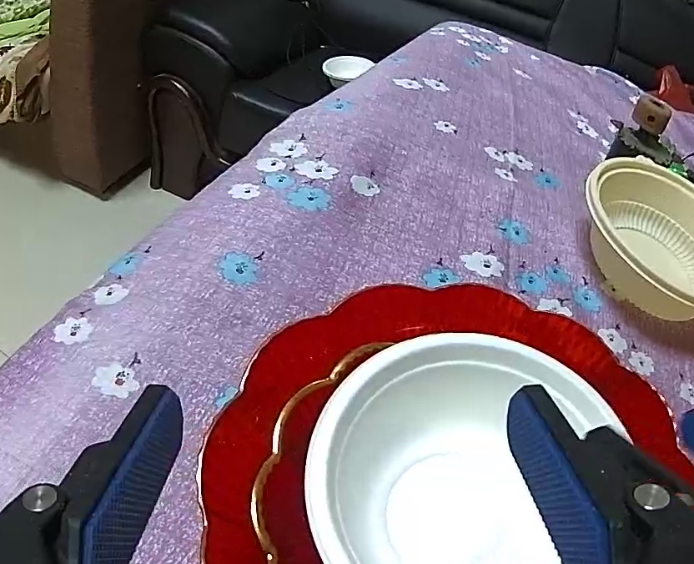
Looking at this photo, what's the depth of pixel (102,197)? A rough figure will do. The distance between the camera and pixel (102,197) comes out to 141 centimeters.
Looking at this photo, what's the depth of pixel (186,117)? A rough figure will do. The distance between the camera and pixel (186,117) comes out to 128 centimeters.
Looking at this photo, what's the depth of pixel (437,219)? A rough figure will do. The distance between the camera and pixel (437,219) comes out to 34 centimeters.
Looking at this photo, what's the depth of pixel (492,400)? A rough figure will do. The distance between the camera and pixel (492,400) comes out to 21 centimeters.
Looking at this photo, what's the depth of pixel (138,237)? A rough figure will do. The distance between the camera and pixel (138,237) comes out to 134 centimeters.
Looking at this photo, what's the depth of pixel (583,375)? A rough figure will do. The distance between the camera and pixel (583,375) comes out to 22 centimeters.
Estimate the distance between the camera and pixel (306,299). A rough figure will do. The z-distance from the camera to pixel (306,299) is 27 centimeters.
